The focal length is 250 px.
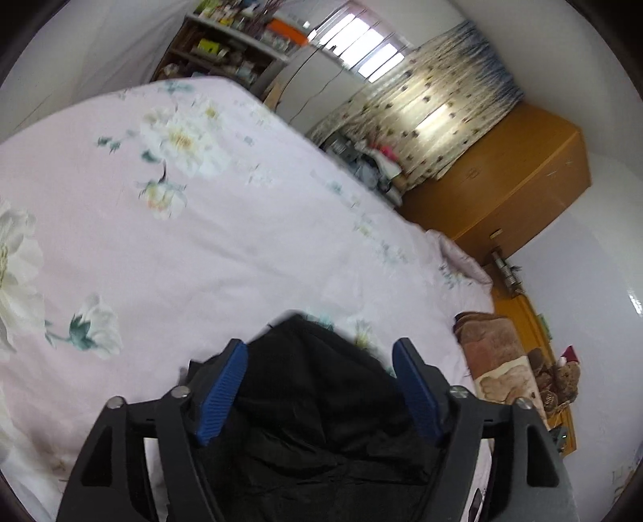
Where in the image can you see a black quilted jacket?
(322, 406)

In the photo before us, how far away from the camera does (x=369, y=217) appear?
3.010 feet

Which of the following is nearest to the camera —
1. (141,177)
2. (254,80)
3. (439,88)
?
(141,177)

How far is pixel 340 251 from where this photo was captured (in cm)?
60.3

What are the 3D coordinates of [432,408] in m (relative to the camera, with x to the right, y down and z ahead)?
(0.035, 0.040, 0.062)

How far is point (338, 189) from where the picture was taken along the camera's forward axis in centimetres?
84.3

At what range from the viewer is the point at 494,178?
1.248 metres

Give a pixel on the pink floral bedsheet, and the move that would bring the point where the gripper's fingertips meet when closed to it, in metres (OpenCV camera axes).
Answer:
(225, 241), offset (-0.139, -0.088, 0.224)

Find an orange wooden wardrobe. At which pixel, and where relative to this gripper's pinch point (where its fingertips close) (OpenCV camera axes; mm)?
(502,181), offset (1203, -652, 1049)

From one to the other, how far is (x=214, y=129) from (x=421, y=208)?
1660mm

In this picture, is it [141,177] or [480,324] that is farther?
[480,324]

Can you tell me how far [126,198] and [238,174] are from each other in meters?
0.260

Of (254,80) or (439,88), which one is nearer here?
(254,80)

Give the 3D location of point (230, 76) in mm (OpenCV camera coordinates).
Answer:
(-507, -1170, 1022)

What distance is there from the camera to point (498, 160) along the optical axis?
124.8cm

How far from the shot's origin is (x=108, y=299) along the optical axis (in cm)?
18.4

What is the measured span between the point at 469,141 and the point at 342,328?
1.953m

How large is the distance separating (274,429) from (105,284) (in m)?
0.228

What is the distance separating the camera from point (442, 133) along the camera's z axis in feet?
4.987

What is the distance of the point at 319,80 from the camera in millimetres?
1370
